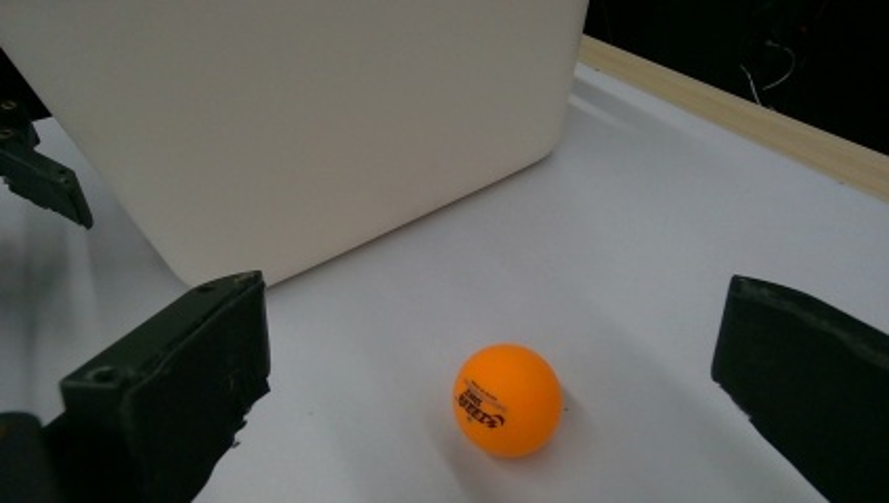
Edge to edge, the ball at pixel (508, 401) spans 4cm.
The depth at the ball at pixel (508, 401) is 15cm.
